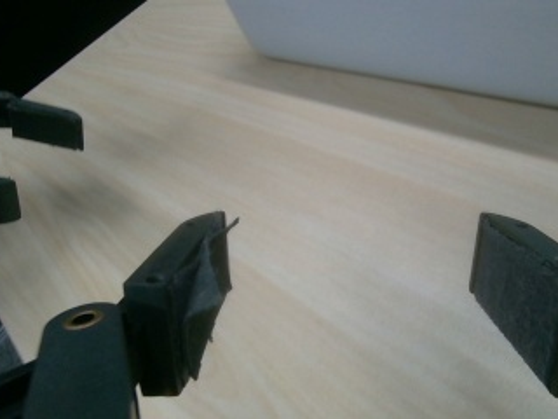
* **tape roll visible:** no
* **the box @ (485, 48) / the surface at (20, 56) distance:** 950 millimetres
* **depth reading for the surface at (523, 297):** 75 millimetres
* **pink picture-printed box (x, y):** not in view
